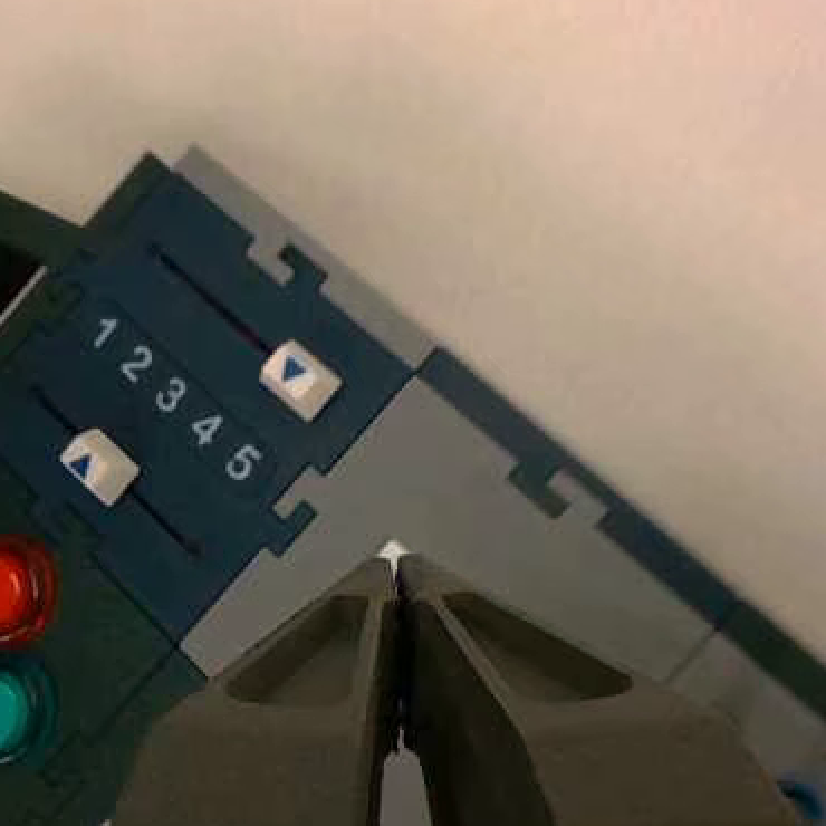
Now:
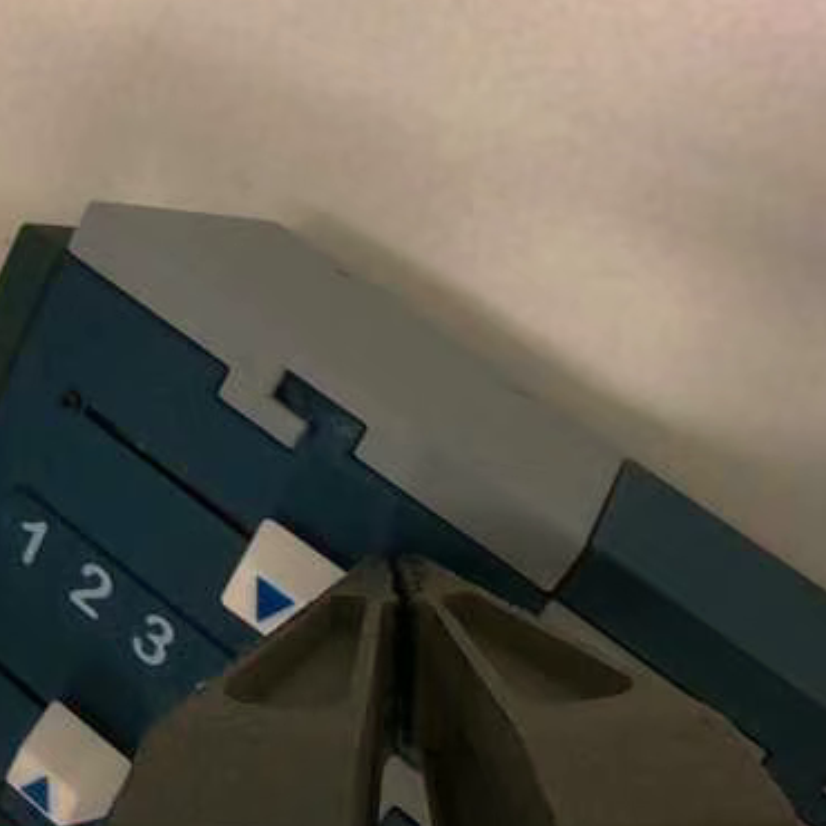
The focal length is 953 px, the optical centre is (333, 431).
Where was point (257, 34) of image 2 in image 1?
[281, 124]
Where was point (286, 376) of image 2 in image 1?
[288, 245]
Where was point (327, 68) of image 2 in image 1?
[321, 150]
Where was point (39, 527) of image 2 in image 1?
[111, 323]
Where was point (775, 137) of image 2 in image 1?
[578, 227]
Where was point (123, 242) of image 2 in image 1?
[207, 167]
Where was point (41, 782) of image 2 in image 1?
[85, 458]
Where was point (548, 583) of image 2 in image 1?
[413, 366]
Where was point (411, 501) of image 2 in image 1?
[346, 317]
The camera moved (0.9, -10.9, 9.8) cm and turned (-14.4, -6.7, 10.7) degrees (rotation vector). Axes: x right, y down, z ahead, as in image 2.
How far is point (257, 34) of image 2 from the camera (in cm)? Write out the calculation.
Match in image 1: (281, 124)
Lens distortion: small
Without the rotation = (281, 124) rotated by (14.4, 6.7, -10.7) degrees = (306, -161)
Shift in y = -161 − 34 = -195 px
Pixels from centre = -161 − 431 = -592 px
Depth = (focal length × move down − pixels from centre × move ahead) ÷ shift = (953 × (-10.9) − (-592) × 9.8) ÷ (-195) = (-10387.7 − (-5801.6)) ÷ (-195) = -4586.1 ÷ (-195) = 23.5 cm
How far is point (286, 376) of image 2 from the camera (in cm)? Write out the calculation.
Match in image 1: (288, 245)
Lens distortion: small
Without the rotation = (288, 245) rotated by (14.4, 6.7, -10.7) degrees = (340, -19)
Shift in y = -19 − 376 = -395 px
Pixels from centre = -19 − 431 = -450 px
Depth = (focal length × move down − pixels from centre × move ahead) ÷ shift = (953 × (-10.9) − (-450) × 9.8) ÷ (-395) = (-10387.7 − (-4410)) ÷ (-395) = -5977.7 ÷ (-395) = 15.1 cm
